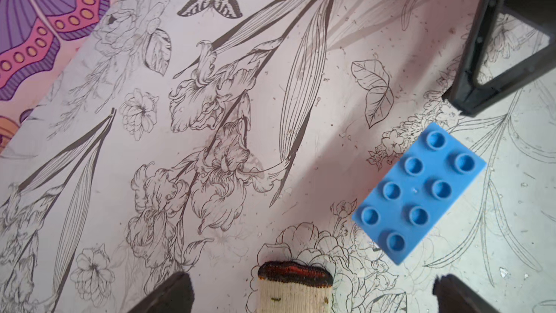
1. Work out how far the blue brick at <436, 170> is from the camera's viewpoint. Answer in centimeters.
It's about 12.6 centimeters away.
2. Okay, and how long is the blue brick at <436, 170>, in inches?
around 2.5 inches
